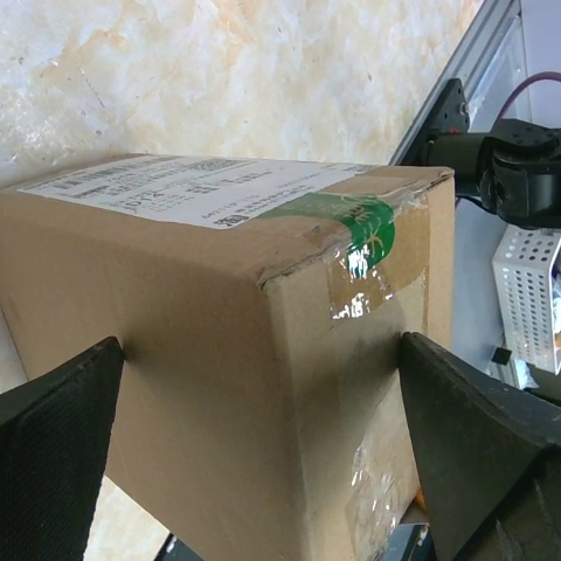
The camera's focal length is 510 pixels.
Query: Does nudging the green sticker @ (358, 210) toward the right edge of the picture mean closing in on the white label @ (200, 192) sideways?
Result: no
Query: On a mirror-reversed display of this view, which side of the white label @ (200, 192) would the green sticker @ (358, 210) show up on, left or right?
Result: left
